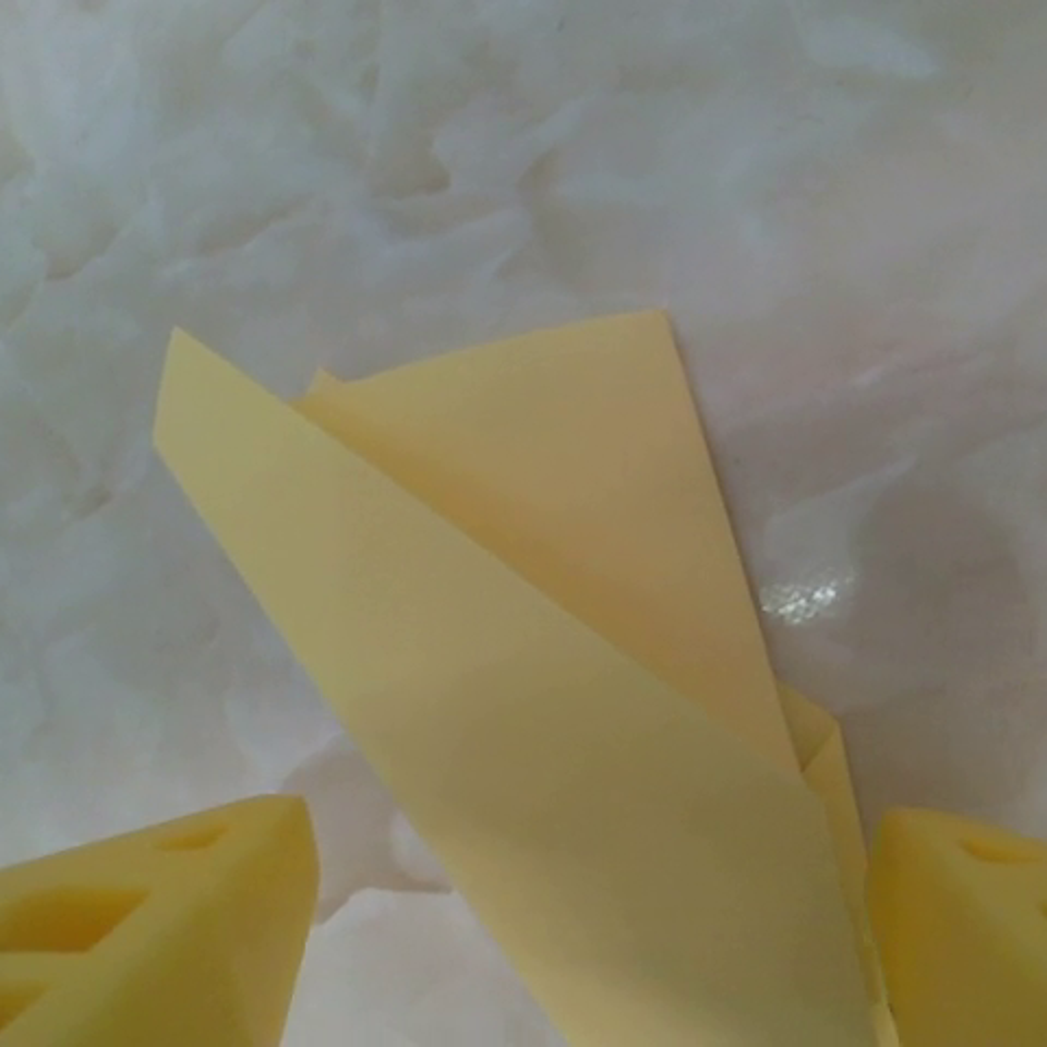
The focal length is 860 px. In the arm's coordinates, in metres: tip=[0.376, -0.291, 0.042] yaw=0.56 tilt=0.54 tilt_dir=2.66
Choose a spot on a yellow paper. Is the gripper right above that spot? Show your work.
Yellow paper: pixel (559, 655)
Going straight down, the gripper lands at: (637, 794)
Error right in the image ≈ -0.011 m
Error up in the image ≈ 0.019 m
Image right, in the arm's axes = (cos(yaw), sin(yaw)) = (cos(0.56), sin(0.56)) = (0.847, 0.531)
Image up, in the arm's axes = (-sin(yaw), cos(yaw)) = (-0.531, 0.847)
Move = error right * image right + error up * image up = -0.011 * (0.847, 0.531) + 0.019 * (-0.531, 0.847) = (-0.019, 0.010) m
New position = tip + move = (0.376, -0.291) + (-0.019, 0.010) = (0.357, -0.281) m
Length of the move = sqrt((-0.019)^2 + 0.010^2) = 0.021 m
Lined up (within 0.02 m)? 0.021 >= 0.02, so no
